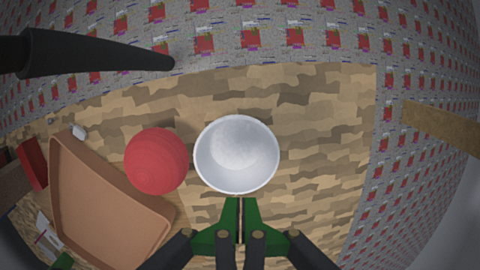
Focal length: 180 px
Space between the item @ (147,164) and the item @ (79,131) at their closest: 9.2cm
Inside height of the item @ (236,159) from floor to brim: 3.1cm
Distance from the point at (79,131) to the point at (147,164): 14.6cm
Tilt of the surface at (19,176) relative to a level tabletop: 90°
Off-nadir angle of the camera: 19°
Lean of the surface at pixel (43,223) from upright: 89°
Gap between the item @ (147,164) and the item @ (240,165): 0.5cm
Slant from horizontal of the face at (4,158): 59°
